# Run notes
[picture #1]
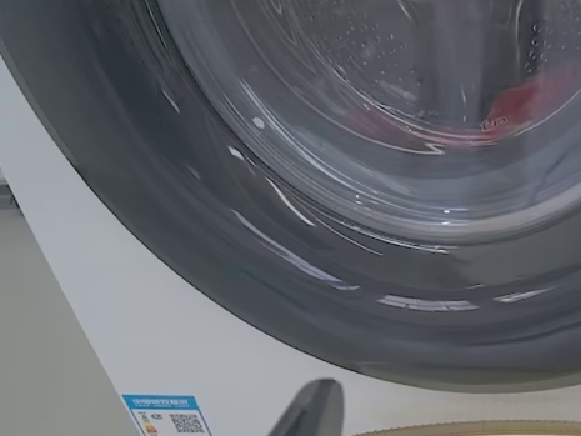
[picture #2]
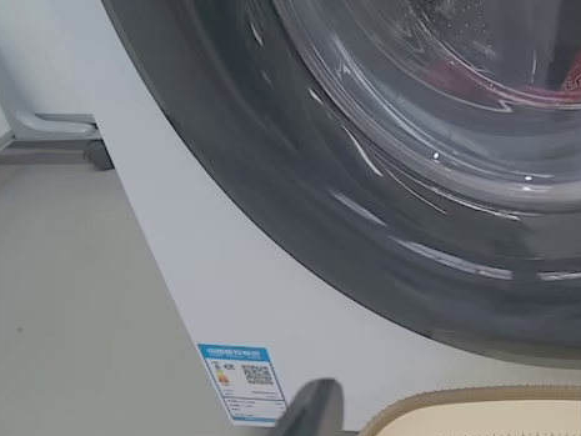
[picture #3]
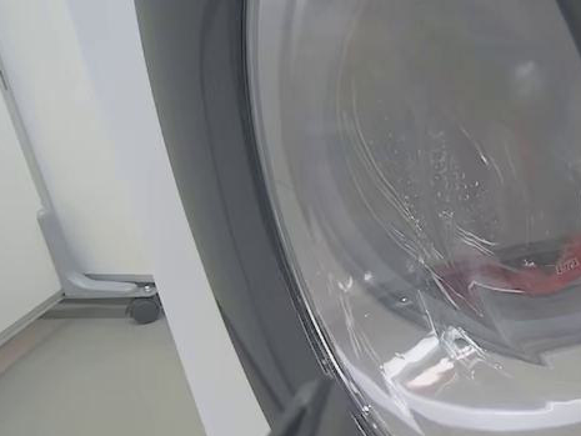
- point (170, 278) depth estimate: 54 centimeters
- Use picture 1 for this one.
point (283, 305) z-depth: 42 centimeters
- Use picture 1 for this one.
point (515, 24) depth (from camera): 39 centimeters
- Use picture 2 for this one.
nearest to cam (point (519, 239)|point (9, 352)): Point (519, 239)
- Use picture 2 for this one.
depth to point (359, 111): 43 centimeters
